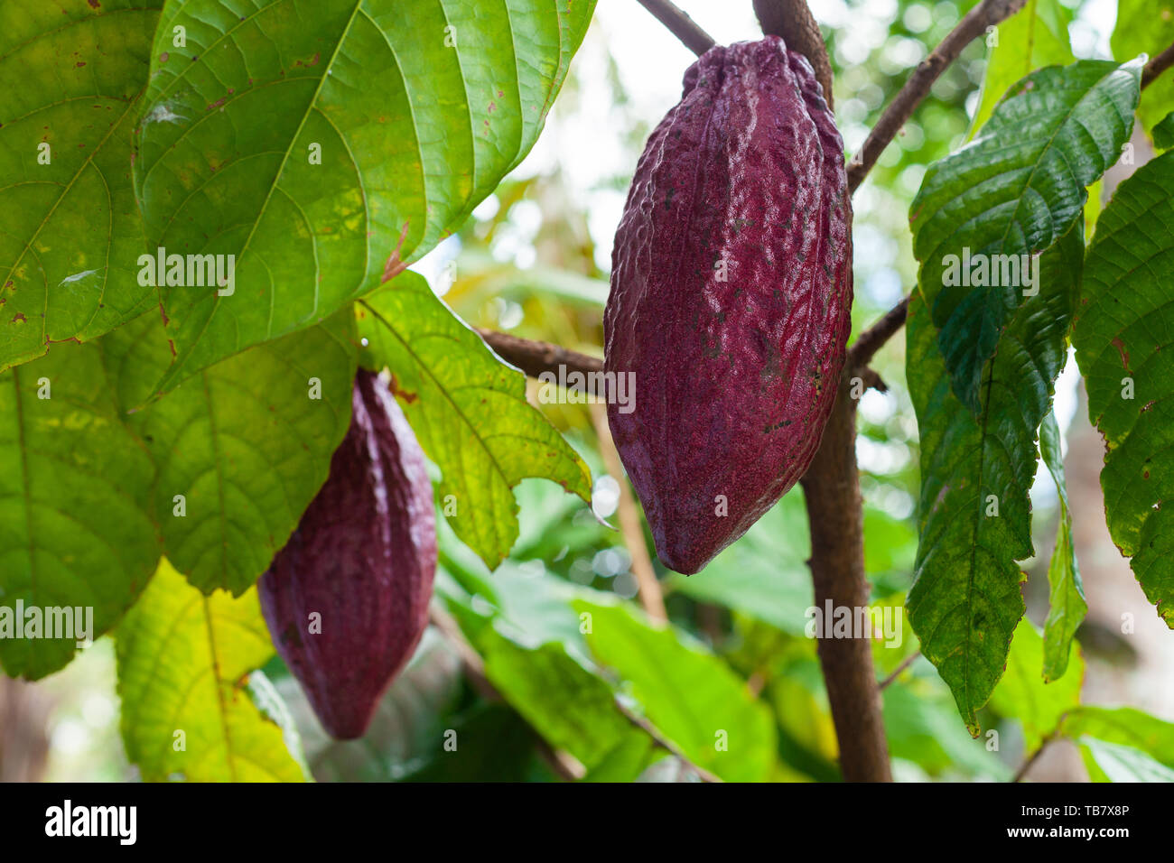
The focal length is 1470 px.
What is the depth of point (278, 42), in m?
0.428
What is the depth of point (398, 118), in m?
0.429
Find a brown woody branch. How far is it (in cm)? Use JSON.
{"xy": [876, 336], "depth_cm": 57.9}
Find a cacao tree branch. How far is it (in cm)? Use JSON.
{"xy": [842, 593], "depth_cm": 62.6}
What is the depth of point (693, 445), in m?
0.458
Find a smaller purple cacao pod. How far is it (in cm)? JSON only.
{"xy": [356, 566], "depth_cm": 61.3}
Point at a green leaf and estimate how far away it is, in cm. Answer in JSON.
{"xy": [982, 483], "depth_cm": 48.3}
